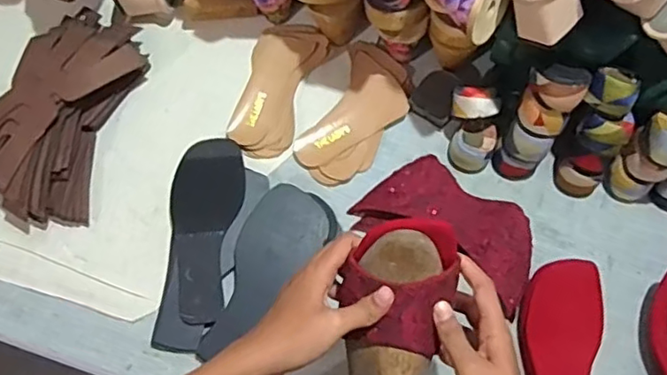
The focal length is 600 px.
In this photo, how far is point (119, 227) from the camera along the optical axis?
0.684 m

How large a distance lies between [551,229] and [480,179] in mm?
100

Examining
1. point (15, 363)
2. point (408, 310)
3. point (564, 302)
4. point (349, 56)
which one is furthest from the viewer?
point (15, 363)

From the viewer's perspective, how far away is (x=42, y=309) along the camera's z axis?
65.2 cm

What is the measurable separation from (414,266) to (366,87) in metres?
0.353

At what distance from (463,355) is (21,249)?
20.14 inches

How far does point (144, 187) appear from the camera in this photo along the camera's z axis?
2.276ft

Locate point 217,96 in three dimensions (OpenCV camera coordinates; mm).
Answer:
(-141, -110, 728)

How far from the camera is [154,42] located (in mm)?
758

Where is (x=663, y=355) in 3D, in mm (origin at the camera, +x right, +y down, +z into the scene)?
(335, 170, 608)

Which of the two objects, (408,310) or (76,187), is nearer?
(408,310)

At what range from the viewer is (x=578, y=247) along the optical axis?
68.9 cm

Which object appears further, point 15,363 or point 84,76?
point 15,363

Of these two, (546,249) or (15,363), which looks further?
(15,363)

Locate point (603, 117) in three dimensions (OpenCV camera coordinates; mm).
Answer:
(284, -74, 630)

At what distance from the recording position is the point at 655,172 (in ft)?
2.149

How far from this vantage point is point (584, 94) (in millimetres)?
612

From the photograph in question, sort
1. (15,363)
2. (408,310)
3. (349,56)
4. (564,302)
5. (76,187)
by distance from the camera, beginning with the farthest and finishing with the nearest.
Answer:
(15,363) > (349,56) > (76,187) > (564,302) > (408,310)

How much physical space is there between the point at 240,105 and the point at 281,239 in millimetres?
171

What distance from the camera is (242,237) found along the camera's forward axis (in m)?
0.672

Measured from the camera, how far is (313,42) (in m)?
0.745

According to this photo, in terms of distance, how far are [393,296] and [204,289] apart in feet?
0.915

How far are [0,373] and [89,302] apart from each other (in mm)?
845
